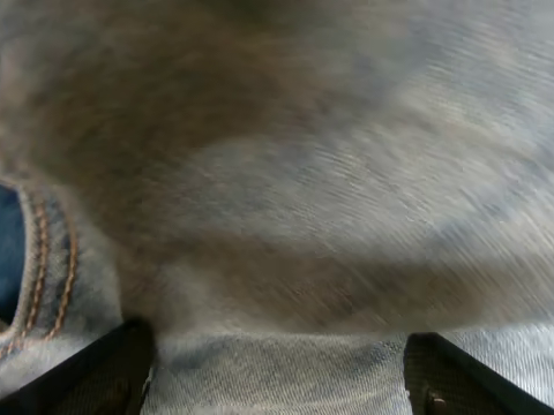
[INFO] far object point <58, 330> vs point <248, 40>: Point <58, 330>.
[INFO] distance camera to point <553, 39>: 6.8 centimeters.
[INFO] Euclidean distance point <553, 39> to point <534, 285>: 5.5 centimeters.
